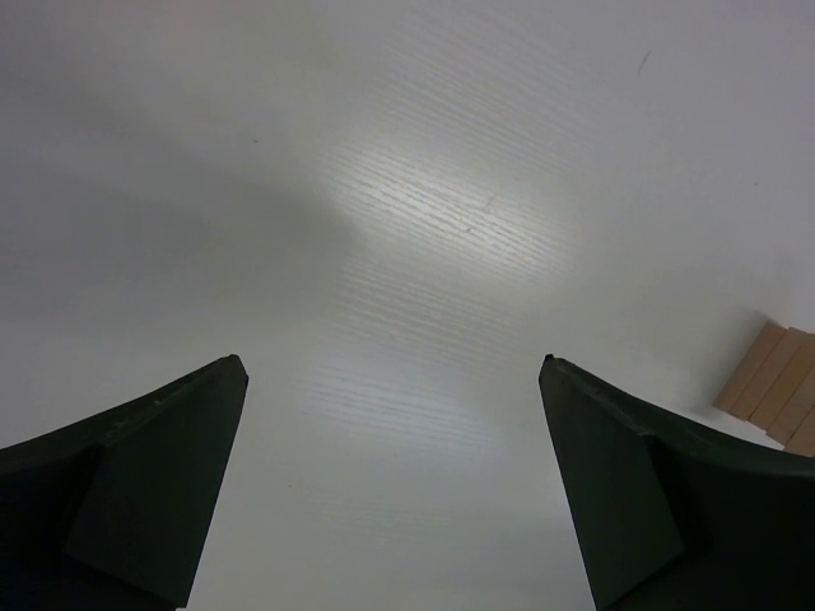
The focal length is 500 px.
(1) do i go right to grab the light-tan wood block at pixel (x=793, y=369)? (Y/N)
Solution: Y
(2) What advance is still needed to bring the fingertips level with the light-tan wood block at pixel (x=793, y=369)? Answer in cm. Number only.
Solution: 10.4
